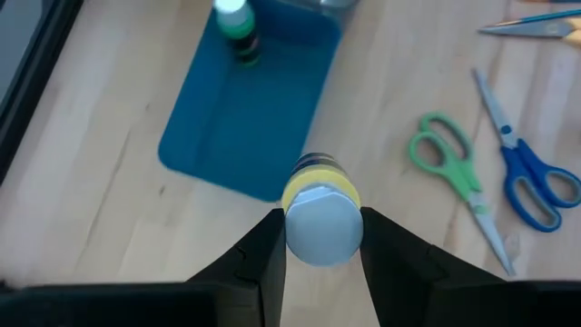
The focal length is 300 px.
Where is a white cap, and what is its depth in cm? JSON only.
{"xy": [323, 222], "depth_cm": 9.2}
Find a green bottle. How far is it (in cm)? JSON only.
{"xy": [232, 28], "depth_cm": 26.5}
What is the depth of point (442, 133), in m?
0.33
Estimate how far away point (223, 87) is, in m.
0.34
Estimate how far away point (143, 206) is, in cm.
32.2
